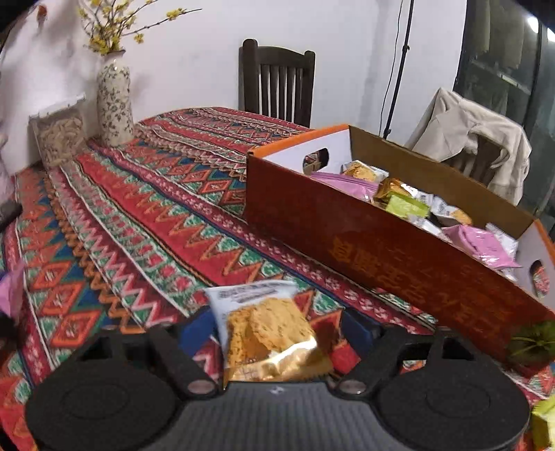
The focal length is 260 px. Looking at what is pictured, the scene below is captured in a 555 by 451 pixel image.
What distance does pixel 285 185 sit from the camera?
0.617ft

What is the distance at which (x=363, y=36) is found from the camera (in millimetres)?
1101

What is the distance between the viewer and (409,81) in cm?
120.6

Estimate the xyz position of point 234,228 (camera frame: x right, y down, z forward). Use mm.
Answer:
(-41, -20, 236)

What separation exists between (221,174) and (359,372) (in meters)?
0.303

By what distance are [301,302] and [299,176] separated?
9.0 centimetres

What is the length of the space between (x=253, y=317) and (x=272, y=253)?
8.0 cm

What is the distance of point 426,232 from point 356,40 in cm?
157.5

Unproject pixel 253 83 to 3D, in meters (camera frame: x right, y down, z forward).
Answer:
(-0.079, -0.525, 0.684)

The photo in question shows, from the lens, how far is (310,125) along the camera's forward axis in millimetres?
1184

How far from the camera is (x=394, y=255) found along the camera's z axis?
0.538 ft

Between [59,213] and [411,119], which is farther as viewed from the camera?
[411,119]

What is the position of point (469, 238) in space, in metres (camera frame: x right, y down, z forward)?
(0.208, -0.013, 0.224)

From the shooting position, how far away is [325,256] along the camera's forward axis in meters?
0.205

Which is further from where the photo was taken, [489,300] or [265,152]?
[265,152]

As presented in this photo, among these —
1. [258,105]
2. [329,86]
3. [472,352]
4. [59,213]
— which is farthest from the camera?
[329,86]

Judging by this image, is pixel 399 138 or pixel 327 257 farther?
pixel 399 138

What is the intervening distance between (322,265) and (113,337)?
0.169 metres

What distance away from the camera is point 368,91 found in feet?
4.774

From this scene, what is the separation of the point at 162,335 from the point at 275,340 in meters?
0.073

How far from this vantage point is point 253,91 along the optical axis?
703 mm

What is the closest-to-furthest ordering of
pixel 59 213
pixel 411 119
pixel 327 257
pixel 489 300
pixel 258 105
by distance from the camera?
pixel 489 300
pixel 327 257
pixel 59 213
pixel 258 105
pixel 411 119

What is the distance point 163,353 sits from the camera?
0.070 m
